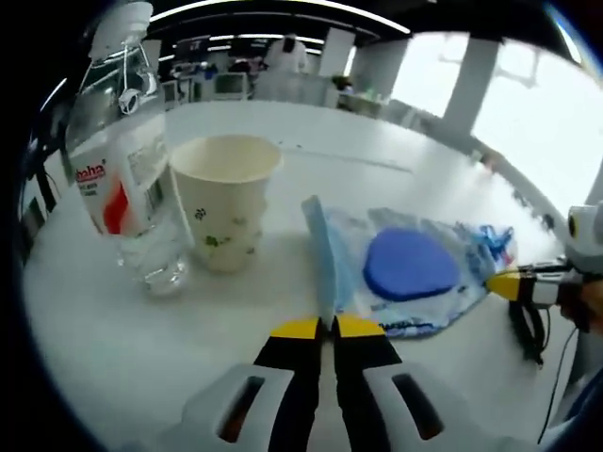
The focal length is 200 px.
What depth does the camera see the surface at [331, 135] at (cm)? 43.6 cm
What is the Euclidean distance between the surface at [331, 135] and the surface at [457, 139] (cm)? 260.7 cm
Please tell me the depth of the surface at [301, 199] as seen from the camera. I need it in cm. 22.3 cm
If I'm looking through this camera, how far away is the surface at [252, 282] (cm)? 13.8 cm
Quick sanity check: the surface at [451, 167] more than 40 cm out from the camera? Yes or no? yes
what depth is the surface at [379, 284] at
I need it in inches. 5.7 in
